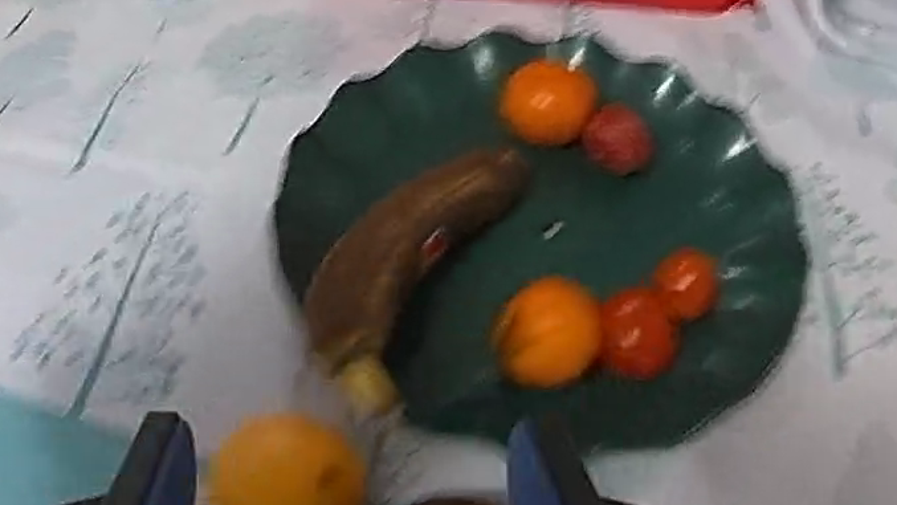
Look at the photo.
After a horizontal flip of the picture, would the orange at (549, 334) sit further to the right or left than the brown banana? left
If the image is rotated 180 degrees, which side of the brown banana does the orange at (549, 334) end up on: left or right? left
